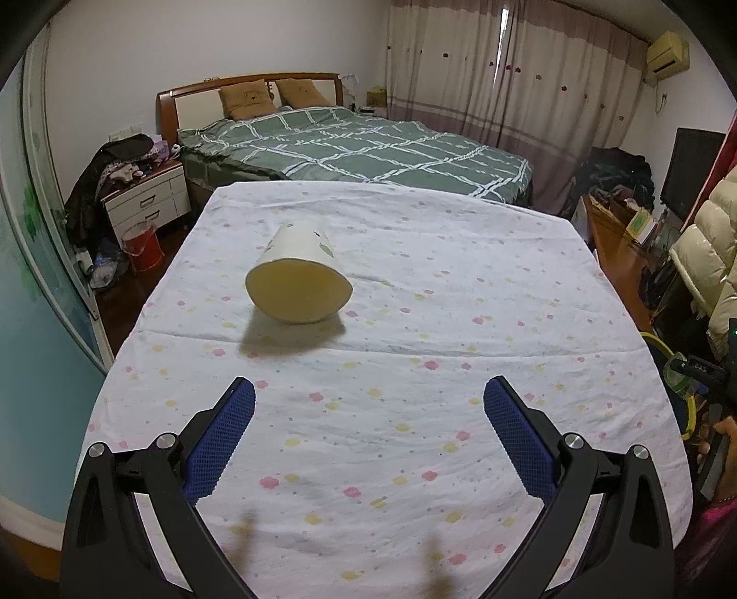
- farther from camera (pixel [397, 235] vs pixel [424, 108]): Pixel [424, 108]
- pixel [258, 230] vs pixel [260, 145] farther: Pixel [260, 145]
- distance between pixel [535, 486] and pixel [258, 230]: 365 mm
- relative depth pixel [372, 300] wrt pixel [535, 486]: 203 mm
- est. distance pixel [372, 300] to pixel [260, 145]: 1466 mm
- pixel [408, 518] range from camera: 132 mm
